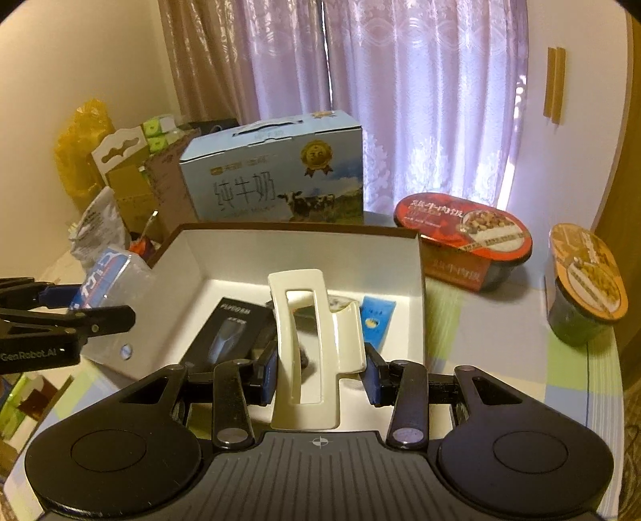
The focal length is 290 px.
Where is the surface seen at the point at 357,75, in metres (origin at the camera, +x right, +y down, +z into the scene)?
(0.164, -0.856, 1.057)

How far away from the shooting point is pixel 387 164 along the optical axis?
1.296 meters

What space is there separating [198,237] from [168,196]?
0.797 meters

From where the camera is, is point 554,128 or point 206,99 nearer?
point 554,128

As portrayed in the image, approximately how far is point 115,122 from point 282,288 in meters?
1.817

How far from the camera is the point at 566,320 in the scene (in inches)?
11.18

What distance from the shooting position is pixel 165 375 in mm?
83

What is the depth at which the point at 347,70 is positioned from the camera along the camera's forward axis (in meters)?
1.058

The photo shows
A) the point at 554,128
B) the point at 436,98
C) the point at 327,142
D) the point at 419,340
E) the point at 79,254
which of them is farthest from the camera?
the point at 436,98

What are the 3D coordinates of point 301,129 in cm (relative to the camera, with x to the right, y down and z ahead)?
(-2.6, -21.6, 40.0)

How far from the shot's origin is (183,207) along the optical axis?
45.02 inches

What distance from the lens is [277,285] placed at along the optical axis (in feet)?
0.460

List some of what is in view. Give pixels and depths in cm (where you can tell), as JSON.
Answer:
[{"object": "orange-lidded cup", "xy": [585, 280]}, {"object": "black packet", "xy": [228, 332], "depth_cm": 34.4}, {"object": "red-lidded meal bowl", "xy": [468, 240], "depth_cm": 35.3}, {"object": "table", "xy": [492, 332], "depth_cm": 34.9}]

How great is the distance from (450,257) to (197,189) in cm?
37.5

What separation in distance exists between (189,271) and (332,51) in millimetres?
1122

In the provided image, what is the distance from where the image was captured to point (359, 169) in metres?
0.441

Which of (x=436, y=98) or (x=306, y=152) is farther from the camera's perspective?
(x=436, y=98)

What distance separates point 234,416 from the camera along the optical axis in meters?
0.065
